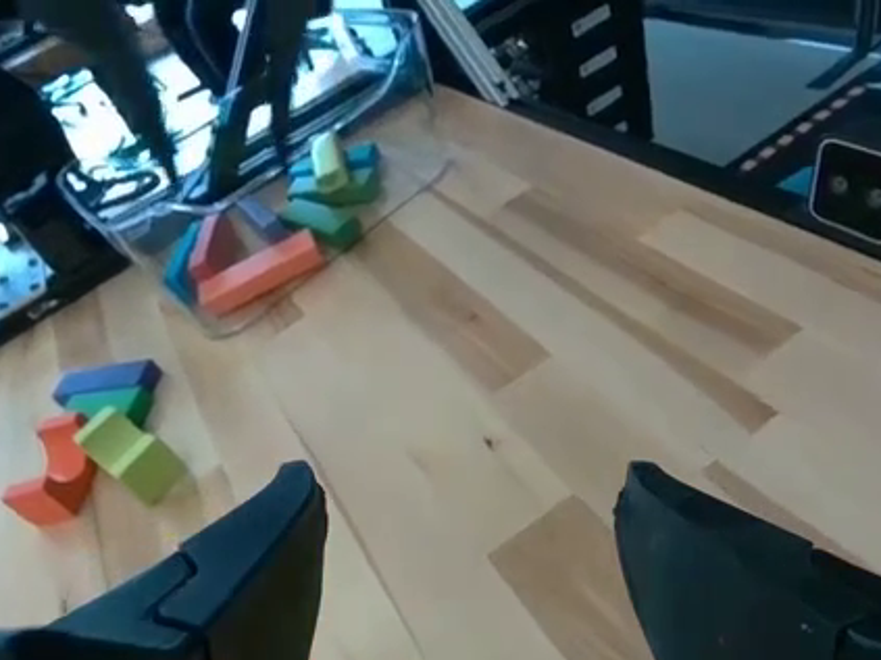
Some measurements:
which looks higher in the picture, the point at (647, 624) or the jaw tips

The jaw tips

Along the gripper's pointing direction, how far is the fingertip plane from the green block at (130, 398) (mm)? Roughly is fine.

295 mm

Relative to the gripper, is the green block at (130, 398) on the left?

Yep

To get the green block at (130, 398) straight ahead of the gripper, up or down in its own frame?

Down

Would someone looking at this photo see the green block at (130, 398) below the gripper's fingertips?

Nope

